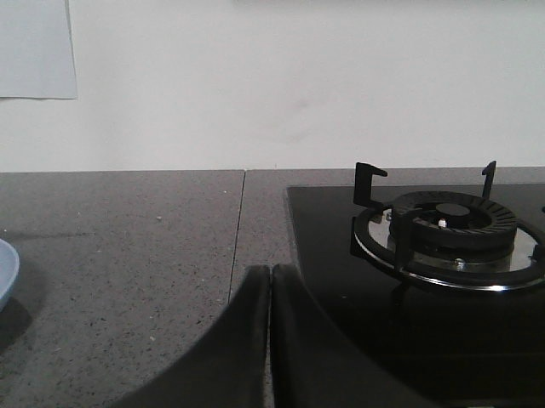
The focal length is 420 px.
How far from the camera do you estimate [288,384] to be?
6.7 cm

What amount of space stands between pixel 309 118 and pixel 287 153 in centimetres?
6.4

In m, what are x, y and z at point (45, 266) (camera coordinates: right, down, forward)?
(-0.206, 0.069, 0.386)

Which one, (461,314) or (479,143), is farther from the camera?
(479,143)

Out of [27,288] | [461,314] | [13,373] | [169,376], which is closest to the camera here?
[169,376]

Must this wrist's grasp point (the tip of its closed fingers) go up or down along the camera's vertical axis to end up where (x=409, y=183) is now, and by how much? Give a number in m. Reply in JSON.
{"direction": "up", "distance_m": 0.041}

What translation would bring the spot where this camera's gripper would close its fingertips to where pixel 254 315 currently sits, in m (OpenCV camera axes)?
(-0.004, -0.004, -0.033)

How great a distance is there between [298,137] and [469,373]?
17.64 inches

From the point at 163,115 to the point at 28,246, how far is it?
28.4cm

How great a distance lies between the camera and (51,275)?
370 mm

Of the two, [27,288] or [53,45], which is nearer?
[27,288]

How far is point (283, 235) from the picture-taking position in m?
0.444

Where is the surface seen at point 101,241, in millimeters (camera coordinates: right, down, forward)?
(-174, 53, 433)

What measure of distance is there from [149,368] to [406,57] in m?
0.536

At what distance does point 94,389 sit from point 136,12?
502 mm

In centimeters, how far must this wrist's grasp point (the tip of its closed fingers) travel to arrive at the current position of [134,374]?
18.4

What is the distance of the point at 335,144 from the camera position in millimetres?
656

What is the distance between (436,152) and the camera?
665mm

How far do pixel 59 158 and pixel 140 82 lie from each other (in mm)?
177

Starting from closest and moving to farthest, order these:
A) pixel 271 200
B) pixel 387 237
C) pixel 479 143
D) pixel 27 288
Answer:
pixel 27 288 → pixel 387 237 → pixel 271 200 → pixel 479 143

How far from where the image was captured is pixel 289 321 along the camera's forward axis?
8.5 centimetres

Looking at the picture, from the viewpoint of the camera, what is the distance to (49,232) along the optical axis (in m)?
0.455

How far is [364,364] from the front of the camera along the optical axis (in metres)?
0.071

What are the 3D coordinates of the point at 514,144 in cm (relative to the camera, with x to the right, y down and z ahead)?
(38.1, -7.2, 66.5)

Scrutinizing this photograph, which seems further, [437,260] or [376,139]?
[376,139]

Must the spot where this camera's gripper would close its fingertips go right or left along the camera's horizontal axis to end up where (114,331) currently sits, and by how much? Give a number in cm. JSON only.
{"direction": "left", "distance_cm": 11.1}

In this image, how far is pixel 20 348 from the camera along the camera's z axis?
0.284 meters
